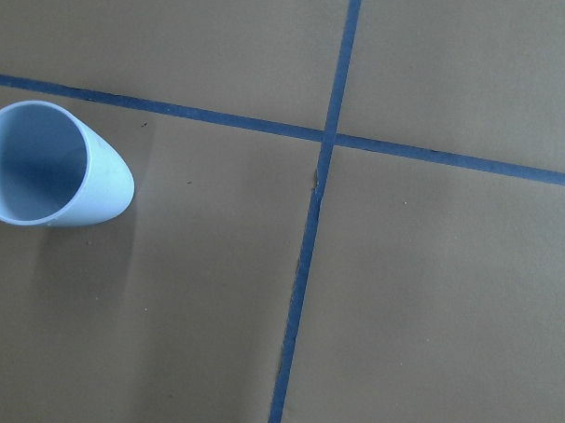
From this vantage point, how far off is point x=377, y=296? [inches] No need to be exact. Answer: approximately 14 in
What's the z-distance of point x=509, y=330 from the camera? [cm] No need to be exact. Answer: approximately 35 cm
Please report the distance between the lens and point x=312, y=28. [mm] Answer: approximately 374 mm
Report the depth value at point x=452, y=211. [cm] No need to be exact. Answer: approximately 36 cm
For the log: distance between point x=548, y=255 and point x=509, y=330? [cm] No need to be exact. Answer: approximately 7 cm
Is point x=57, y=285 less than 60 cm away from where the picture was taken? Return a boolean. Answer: true
